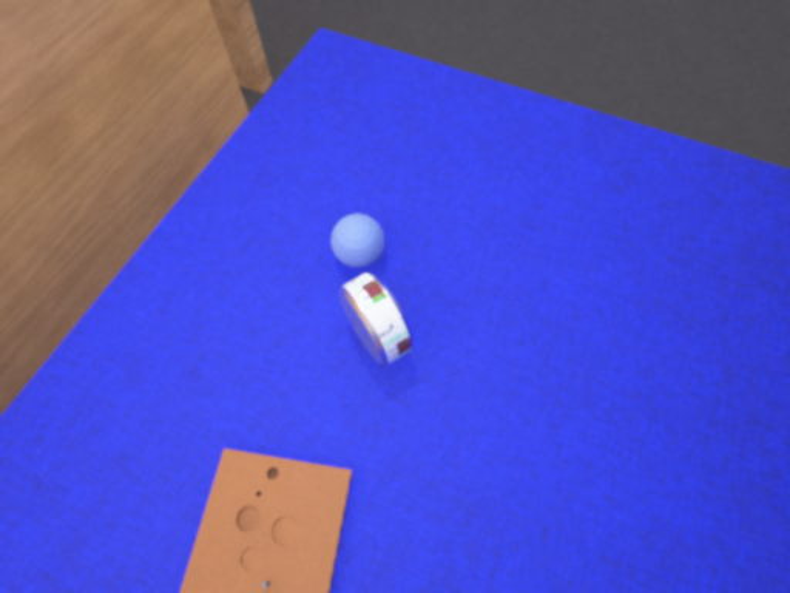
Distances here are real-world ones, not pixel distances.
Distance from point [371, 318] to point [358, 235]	110 mm
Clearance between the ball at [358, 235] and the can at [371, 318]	28 mm
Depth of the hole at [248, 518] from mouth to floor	5 mm
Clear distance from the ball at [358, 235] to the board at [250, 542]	199 mm
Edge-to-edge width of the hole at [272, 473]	11 mm
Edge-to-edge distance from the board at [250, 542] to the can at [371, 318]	97 mm
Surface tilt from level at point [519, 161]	0 deg
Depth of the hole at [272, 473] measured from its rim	9 mm
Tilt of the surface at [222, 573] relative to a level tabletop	0 deg
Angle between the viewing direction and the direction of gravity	26 deg
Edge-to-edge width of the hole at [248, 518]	20 mm
